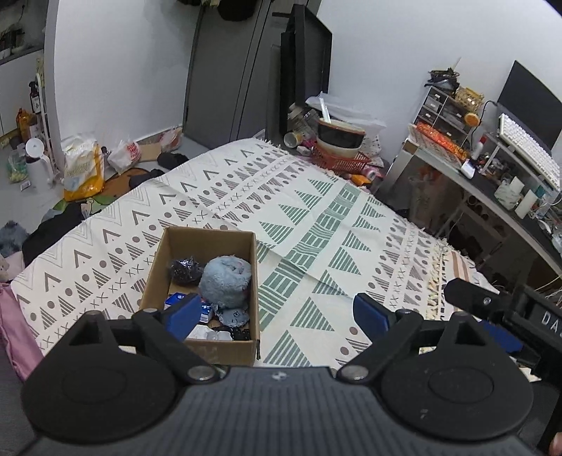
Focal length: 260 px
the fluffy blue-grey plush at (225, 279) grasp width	0.072 m
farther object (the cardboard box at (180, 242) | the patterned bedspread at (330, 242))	the patterned bedspread
